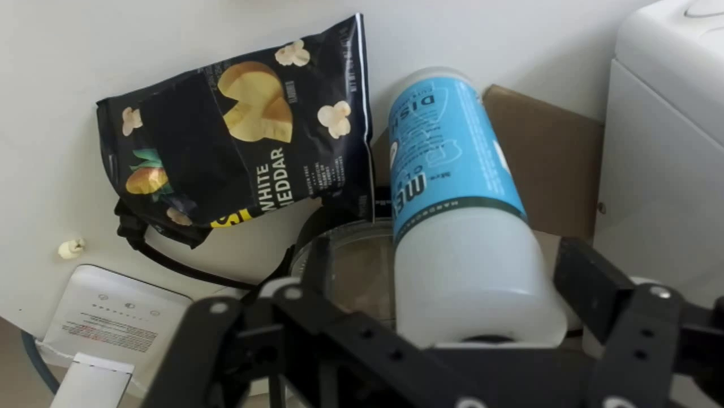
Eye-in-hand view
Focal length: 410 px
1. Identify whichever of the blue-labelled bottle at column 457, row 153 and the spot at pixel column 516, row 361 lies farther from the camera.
the blue-labelled bottle at column 457, row 153
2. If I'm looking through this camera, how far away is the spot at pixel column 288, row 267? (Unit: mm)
about 335 millimeters
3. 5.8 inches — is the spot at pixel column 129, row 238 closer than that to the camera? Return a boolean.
false
